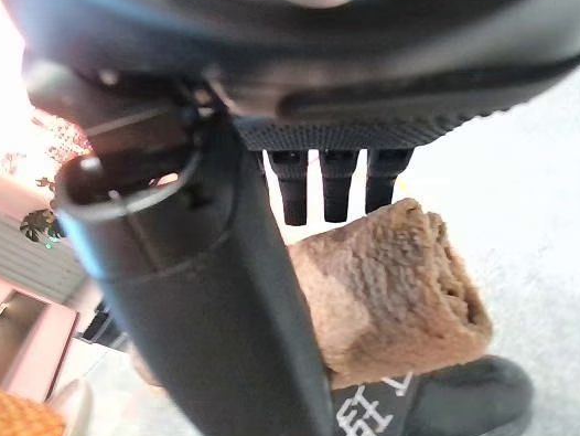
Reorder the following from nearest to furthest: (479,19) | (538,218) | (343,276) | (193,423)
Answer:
(479,19) → (193,423) → (343,276) → (538,218)

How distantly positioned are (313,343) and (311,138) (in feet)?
0.151

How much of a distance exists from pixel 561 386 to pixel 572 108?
0.495m

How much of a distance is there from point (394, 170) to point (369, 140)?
0.048 metres

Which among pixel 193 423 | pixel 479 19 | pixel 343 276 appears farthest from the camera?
pixel 343 276

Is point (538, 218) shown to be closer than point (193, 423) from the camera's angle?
No

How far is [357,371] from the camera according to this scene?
0.405 feet

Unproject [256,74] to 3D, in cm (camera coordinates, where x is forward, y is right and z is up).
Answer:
(4.8, -0.5, 2.0)

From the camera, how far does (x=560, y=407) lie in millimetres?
348

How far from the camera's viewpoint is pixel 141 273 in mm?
52

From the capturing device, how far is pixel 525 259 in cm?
48.2

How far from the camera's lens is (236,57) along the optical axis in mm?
46

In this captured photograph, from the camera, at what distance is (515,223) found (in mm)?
534

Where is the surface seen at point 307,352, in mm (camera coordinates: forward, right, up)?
(72, 4, -30)

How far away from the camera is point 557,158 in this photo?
0.550m

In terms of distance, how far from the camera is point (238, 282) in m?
0.057

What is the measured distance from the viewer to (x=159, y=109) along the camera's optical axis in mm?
52

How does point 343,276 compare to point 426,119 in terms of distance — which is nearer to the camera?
point 426,119

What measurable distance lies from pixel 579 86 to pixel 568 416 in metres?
0.583

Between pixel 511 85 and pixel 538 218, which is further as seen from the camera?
pixel 538 218

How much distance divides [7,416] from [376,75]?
1.458 ft

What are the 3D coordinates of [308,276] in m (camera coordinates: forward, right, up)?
(0.144, 0.008, -0.025)

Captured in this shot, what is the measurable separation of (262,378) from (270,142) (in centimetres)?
4.8
